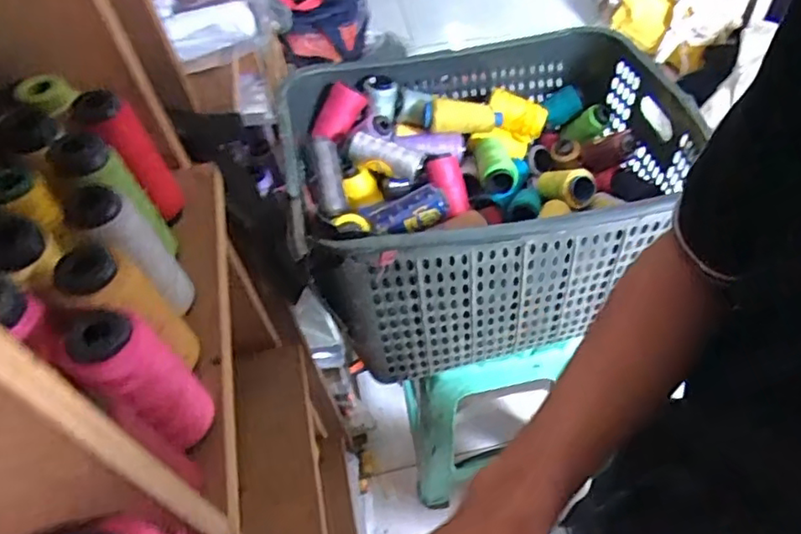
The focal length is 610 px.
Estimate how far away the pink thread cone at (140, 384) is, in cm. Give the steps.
Opposite edges: (66, 329), (212, 425)
Actual size ≈ 9.9 cm
Size in pixels = √((212 − 66)² + (425 − 329)²) = 175 px
Distance from the camera = focal length × actual size / size in pixels = 610 × 9.9 / 175 = 34.5 cm
